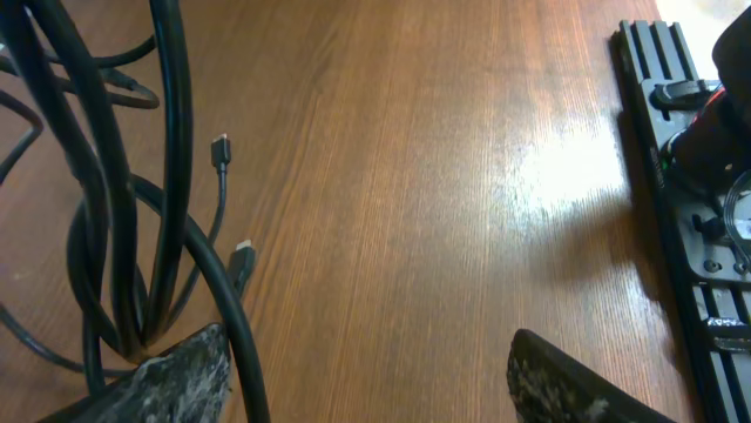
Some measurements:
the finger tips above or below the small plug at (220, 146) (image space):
below
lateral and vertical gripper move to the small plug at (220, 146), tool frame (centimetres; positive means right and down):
[-15.8, 3.7]
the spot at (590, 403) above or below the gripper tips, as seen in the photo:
below
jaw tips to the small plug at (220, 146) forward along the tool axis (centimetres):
30.3
